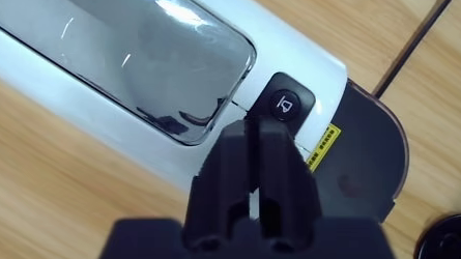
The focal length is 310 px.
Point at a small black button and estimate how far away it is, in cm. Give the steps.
Position in the image: (284, 101)
Edge pixels: (269, 105), (299, 105)
Apparent size = 299 - 269 = 30 px
True size: about 1.2 cm
Depth = focal length * true size / apparent size = 310 * 1.2 / 30 = 12.4 cm
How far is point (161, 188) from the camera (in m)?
0.342
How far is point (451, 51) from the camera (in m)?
0.349
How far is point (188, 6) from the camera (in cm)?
11.9
